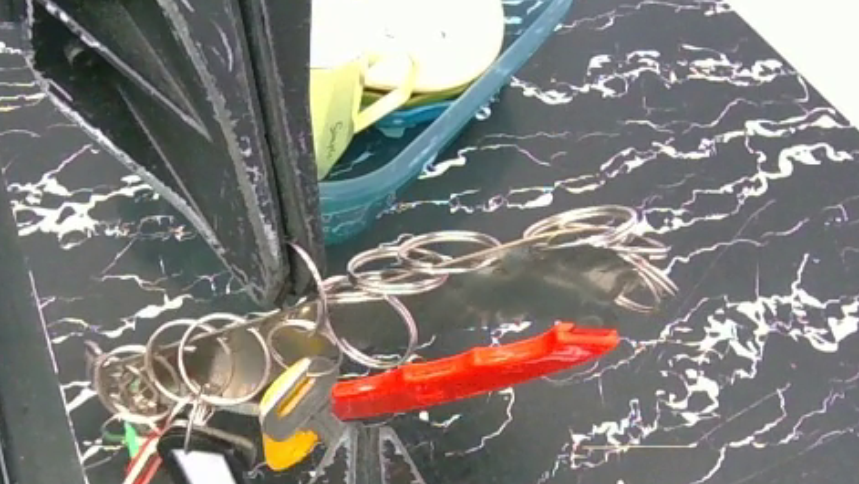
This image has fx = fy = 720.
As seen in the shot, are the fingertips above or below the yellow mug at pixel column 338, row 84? below
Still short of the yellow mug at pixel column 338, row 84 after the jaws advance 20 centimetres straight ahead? yep
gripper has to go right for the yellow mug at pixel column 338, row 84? nope
